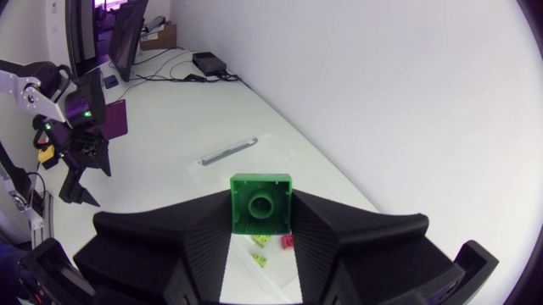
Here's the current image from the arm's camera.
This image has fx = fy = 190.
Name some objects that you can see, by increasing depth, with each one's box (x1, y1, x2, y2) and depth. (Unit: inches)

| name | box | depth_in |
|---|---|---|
| clear plastic container | [188, 136, 315, 304] | 12.2 |
| red toy block | [281, 235, 294, 249] | 14.8 |
| black monitor | [109, 0, 148, 81] | 24.0 |
| cardboard box | [140, 21, 176, 51] | 67.1 |

